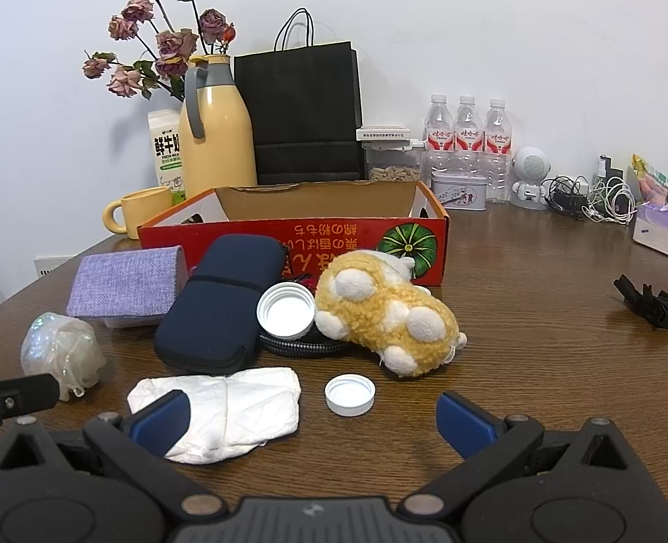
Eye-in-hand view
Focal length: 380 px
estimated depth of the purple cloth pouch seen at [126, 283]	0.279 m
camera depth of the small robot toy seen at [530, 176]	0.702 m
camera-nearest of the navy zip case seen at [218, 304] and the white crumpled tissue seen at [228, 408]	The white crumpled tissue
